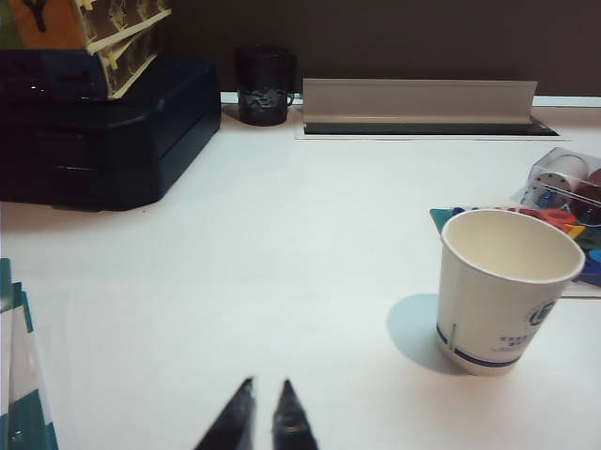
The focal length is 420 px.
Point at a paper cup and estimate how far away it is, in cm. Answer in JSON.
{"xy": [510, 262], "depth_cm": 28.0}
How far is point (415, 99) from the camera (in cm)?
67.9
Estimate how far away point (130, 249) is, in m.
0.372
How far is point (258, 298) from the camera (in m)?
0.324
